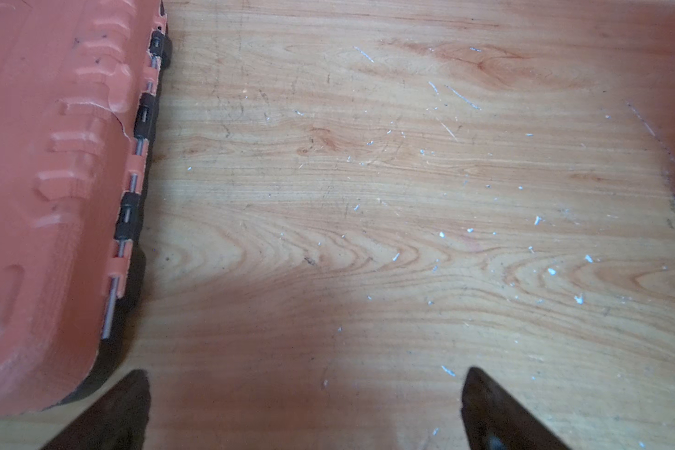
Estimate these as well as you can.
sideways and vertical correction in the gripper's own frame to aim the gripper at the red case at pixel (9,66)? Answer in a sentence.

To line the gripper up with the red case at pixel (9,66) in its own frame, it should move 15.4 cm to the left and 7.7 cm up.

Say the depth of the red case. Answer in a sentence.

The camera sees the red case at a depth of 16.1 cm.

